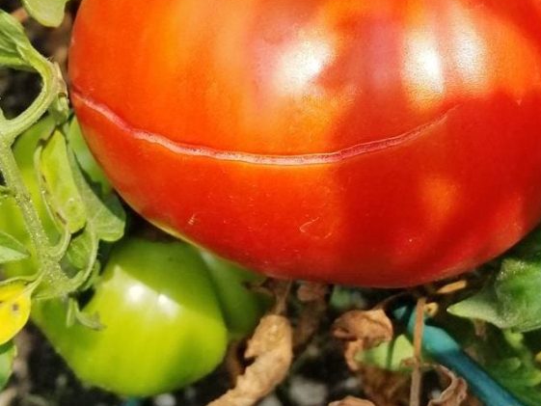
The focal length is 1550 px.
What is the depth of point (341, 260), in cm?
28.9
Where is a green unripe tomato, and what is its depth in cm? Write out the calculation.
Location: (143, 322)
Endpoints: (60, 353), (216, 295)
Size in pixels = √((216 − 60)² + (353 − 295)²) = 166 px
Real size ≈ 4.1 cm
Distance from the camera = focal length × real size / size in pixels = 1550 × 4.1 / 166 = 38.3 cm
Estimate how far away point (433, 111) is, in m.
0.275
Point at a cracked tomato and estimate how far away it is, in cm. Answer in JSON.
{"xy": [339, 89], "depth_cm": 27.2}
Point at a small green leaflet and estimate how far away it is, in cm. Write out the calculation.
Location: (60, 184)
Endpoints: (47, 139), (73, 233)
Size in pixels = √((73 − 47)² + (233 − 139)²) = 98 px
Real size ≈ 2.1 cm
Distance from the camera = focal length × real size / size in pixels = 1550 × 2.1 / 98 = 33.2 cm
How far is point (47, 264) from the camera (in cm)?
30.1
